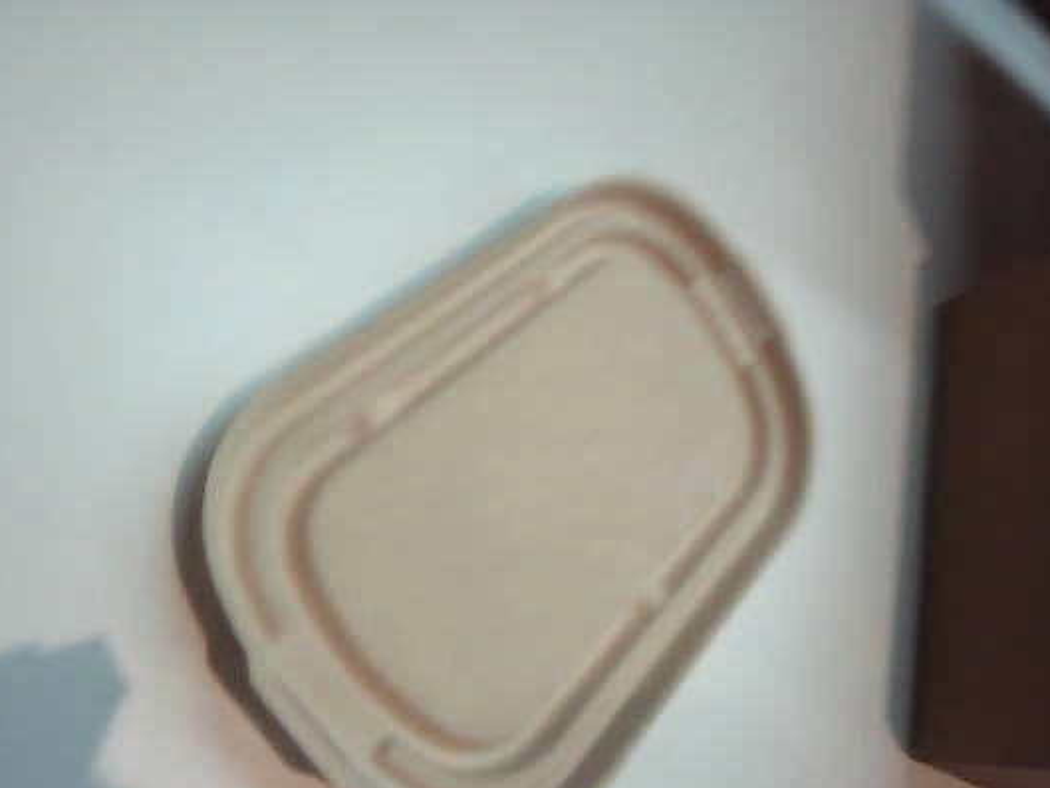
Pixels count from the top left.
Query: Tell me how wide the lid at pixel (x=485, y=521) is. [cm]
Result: 12.4 cm.
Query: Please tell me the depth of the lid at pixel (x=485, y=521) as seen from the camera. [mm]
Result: 230 mm.
